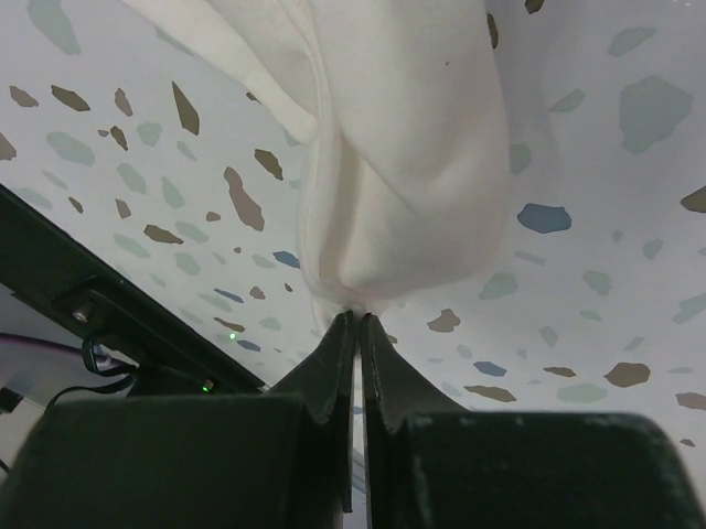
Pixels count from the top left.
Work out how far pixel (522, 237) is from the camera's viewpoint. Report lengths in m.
0.143 m
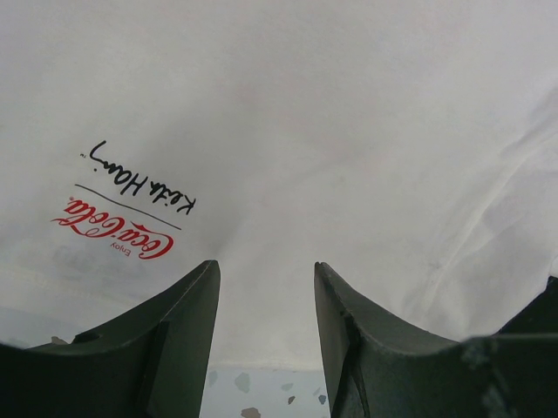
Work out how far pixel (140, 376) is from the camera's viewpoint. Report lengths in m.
0.065 m
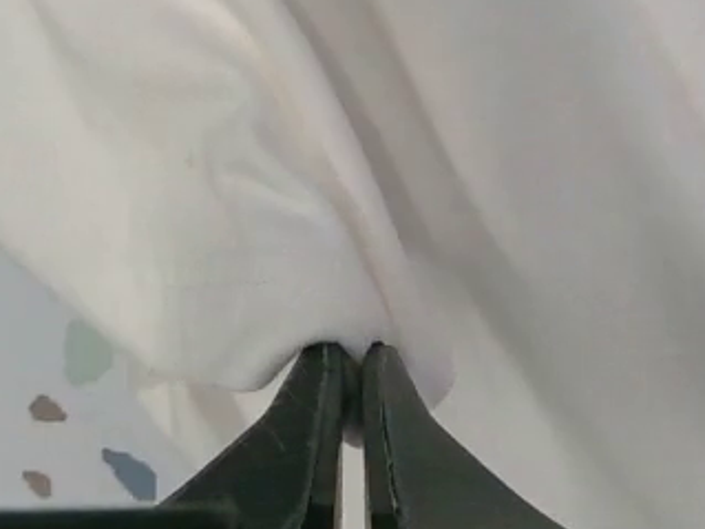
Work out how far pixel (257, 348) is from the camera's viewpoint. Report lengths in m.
0.150 m
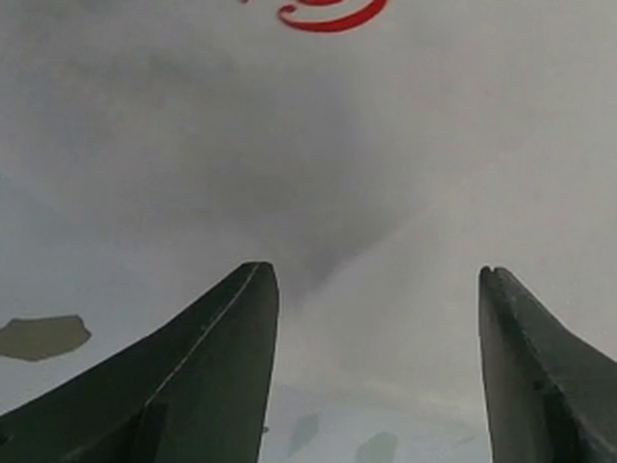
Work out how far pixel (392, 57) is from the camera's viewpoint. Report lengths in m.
0.156 m
